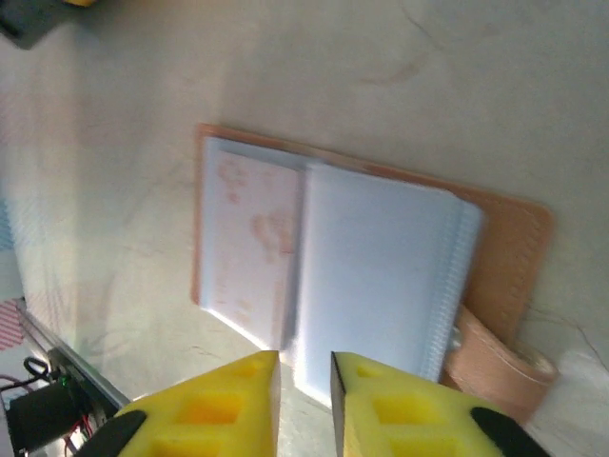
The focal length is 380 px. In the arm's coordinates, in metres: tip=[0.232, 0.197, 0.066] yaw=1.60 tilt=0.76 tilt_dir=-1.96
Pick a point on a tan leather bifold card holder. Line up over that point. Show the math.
Tan leather bifold card holder: at (493, 367)
Spot straight below the gripper: (385, 320)
Offset right in the image ≈ 0.033 m
Offset up in the image ≈ -0.004 m
Image right, in the arm's axes = (cos(yaw), sin(yaw)) = (cos(1.60), sin(1.60)) = (-0.029, 1.000)
Image up, in the arm's axes = (-sin(yaw), cos(yaw)) = (-1.000, -0.029)
Move = offset right × image right + offset up × image up = 0.033 × (-0.029, 1.000) + (-0.004) × (-1.000, -0.029) = (0.003, 0.033) m
Goal = tip + move = (0.232, 0.197) + (0.003, 0.033) = (0.235, 0.230) m
Distance to move = √(0.003² + 0.033²) = 0.033 m
Lined up before moving (within 0.02 m)? 0.033 ≥ 0.02, so no
